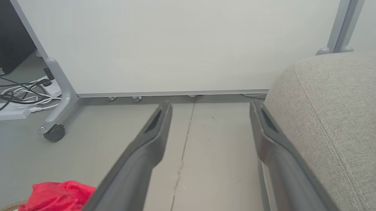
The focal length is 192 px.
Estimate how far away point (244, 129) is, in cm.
67.6
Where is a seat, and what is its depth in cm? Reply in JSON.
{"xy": [348, 109], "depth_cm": 23.7}
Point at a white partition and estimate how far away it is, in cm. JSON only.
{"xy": [192, 11], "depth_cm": 56.6}
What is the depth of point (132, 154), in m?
0.074
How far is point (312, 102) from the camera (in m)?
0.273
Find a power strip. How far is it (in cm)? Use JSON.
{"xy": [9, 109], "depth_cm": 82.5}
